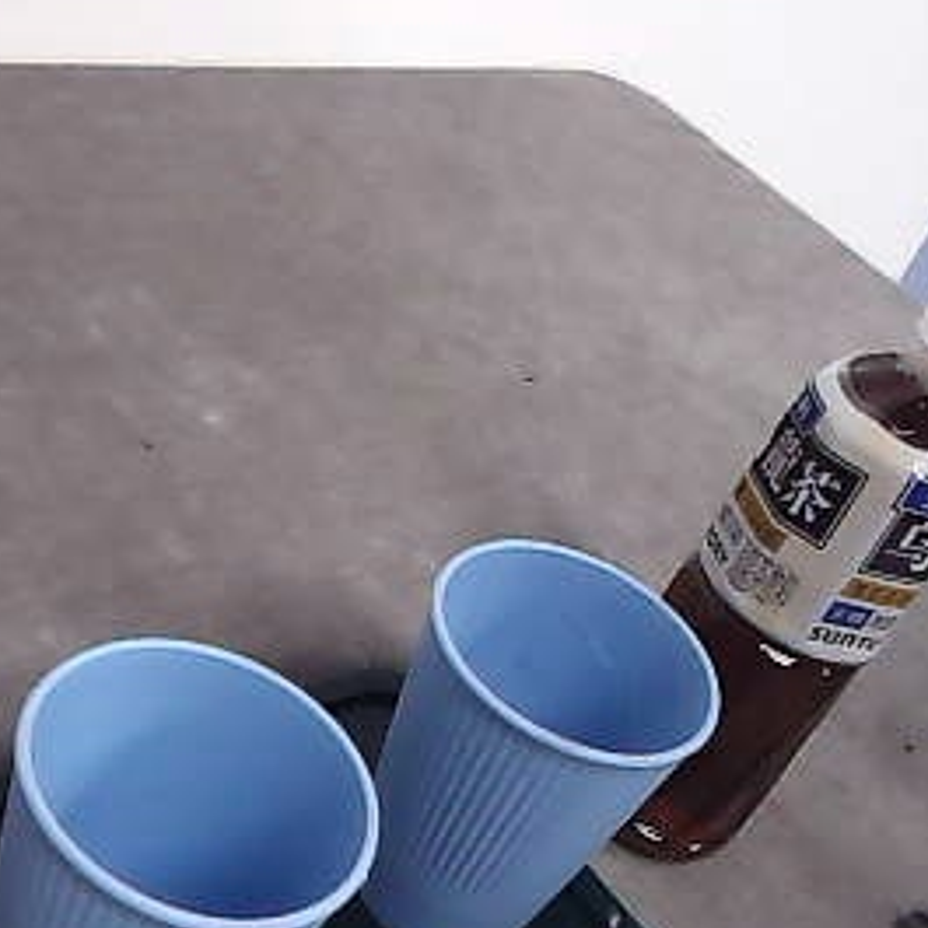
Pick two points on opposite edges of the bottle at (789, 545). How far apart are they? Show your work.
True size ≈ 5.9 cm
Edges: (730, 500), (891, 625)
Size in the image = √((891 − 730)² + (625 − 500)²) = 204 px
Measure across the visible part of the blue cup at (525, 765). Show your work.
True size ≈ 7.2 cm
Edges: (417, 660), (603, 841)
Size in the image = √((603 − 417)² + (841 − 660)²) = 260 px
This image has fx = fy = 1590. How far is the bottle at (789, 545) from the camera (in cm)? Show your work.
Distance from the camera = focal length × true size / size in the image = 1590 × 5.9 / 204 = 46.0 cm
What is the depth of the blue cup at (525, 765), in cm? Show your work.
Distance from the camera = focal length × true size / size in the image = 1590 × 7.2 / 260 = 44.0 cm
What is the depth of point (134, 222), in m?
0.75
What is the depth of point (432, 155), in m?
0.93
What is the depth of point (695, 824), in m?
0.53
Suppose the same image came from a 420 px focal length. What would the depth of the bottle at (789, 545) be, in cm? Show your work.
Distance from the camera = focal length × true size / size in the image = 420 × 5.9 / 204 = 12.1 cm
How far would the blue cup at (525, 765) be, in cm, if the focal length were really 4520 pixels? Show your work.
Distance from the camera = focal length × true size / size in the image = 4520 × 7.2 / 260 = 125.2 cm
